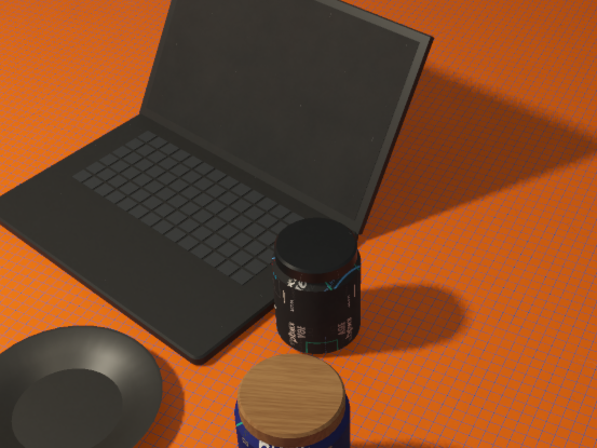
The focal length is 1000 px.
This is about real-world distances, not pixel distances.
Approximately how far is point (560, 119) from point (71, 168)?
561 mm

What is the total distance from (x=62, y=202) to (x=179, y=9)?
10.30 inches

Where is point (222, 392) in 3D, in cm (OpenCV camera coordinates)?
(-6.6, 14.7, 87.7)

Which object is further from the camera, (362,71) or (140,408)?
(362,71)

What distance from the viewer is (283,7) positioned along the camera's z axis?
1054 millimetres

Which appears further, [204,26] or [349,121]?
[204,26]

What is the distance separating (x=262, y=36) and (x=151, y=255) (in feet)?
0.87

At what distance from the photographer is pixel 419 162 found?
43.90 inches

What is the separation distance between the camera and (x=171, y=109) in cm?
115.6

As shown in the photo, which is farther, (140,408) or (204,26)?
(204,26)

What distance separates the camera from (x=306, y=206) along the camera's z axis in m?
1.05

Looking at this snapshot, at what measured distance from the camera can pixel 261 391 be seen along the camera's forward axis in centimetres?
72.6

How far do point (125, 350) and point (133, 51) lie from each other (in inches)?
21.47

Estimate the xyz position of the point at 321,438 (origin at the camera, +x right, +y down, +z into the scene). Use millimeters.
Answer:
(16, 151, 706)

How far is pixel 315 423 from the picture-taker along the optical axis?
0.70 m

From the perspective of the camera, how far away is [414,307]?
94.7 cm

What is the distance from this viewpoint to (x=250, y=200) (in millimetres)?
1055
